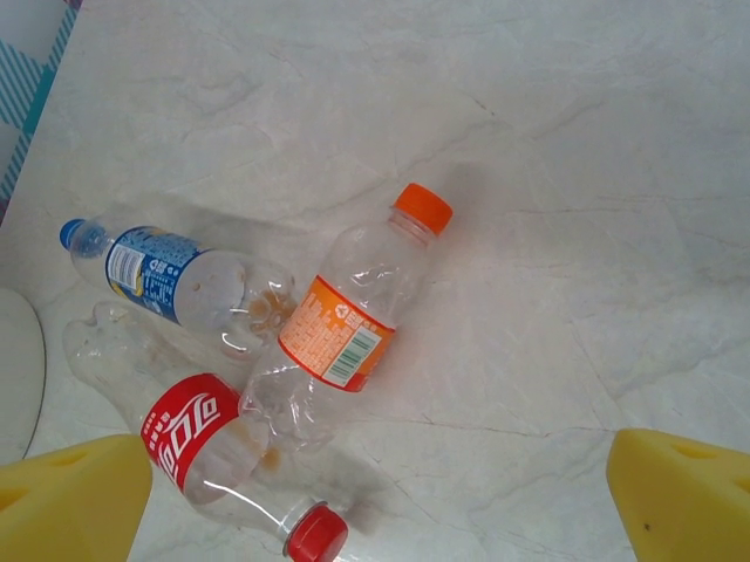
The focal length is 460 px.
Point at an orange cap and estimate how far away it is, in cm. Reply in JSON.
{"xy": [417, 201], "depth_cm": 24.2}
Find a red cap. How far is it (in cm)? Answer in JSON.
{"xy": [319, 535], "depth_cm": 22.5}
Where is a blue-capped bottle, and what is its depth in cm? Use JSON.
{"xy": [230, 295], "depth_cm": 26.7}
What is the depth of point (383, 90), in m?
0.318
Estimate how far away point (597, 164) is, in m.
0.246
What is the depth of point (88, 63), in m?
0.502
